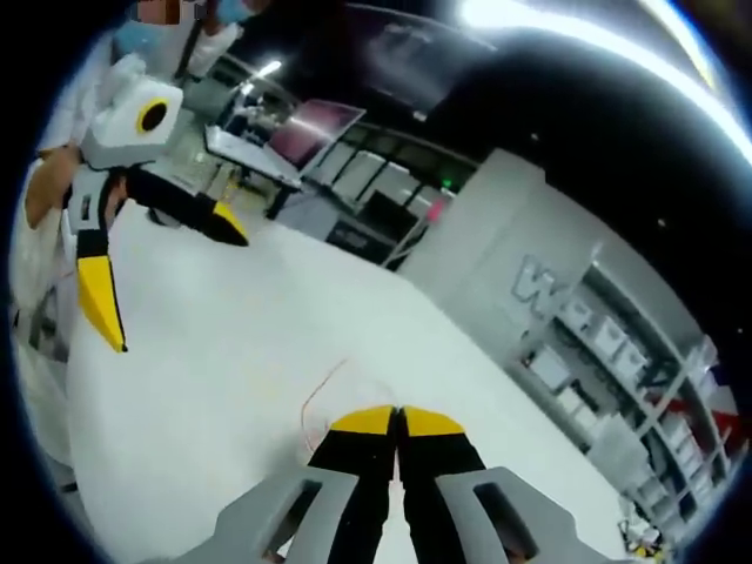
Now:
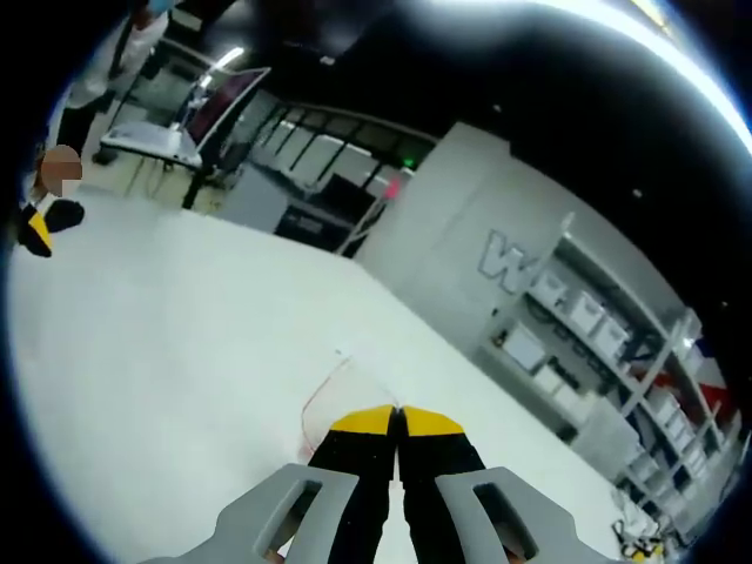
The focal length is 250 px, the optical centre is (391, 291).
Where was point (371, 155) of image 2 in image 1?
[412, 175]
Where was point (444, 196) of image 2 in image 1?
[483, 221]
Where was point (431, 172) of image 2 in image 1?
[472, 195]
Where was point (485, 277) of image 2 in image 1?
[518, 300]
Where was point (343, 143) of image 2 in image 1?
[385, 161]
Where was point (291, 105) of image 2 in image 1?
hidden
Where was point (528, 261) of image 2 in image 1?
[558, 286]
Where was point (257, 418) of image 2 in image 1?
[388, 392]
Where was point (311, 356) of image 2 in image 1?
[406, 354]
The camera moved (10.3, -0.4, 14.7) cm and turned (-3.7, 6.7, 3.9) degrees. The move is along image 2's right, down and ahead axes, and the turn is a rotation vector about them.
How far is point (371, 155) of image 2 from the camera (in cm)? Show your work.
Same point in image 1: (412, 175)
Lens distortion: too large to triangulate
Depth by eye: about 372.5 cm
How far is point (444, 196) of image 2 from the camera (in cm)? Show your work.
Same point in image 1: (483, 221)
Lens distortion: small
Without the rotation = (483, 221) rotated by (3.7, -6.7, -3.9) degrees = (447, 201)
Shift in y = 201 - 196 = 5 px, too small to triangulate
Depth by eye: about 255.1 cm
